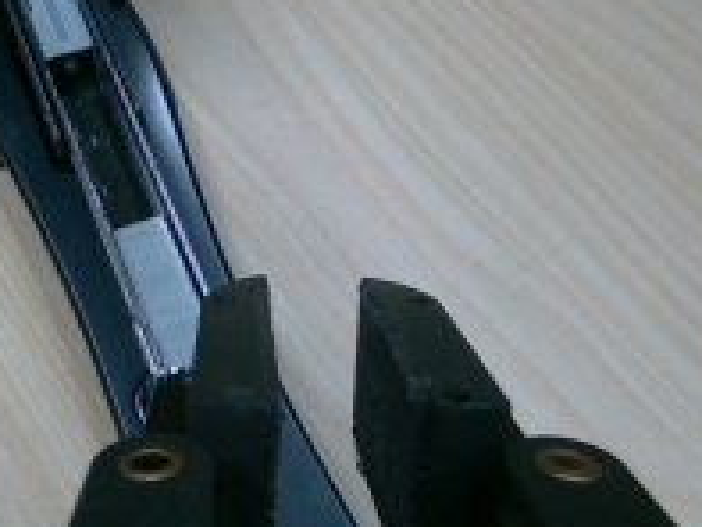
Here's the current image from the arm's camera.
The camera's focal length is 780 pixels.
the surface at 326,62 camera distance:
0.241 metres
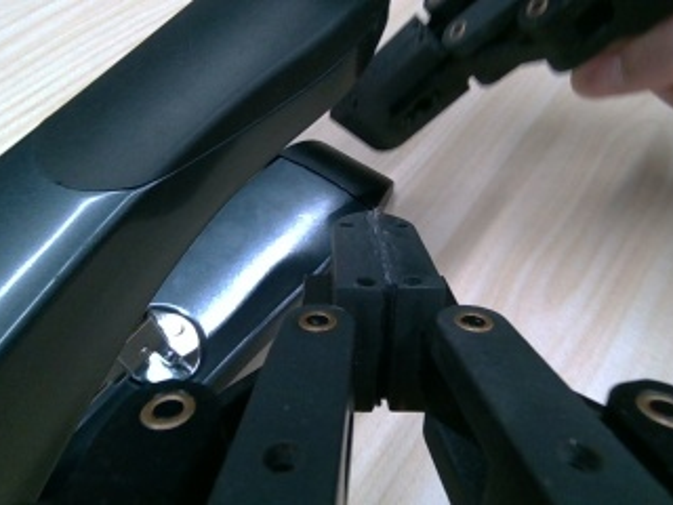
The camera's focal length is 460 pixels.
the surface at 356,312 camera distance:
0.081 metres
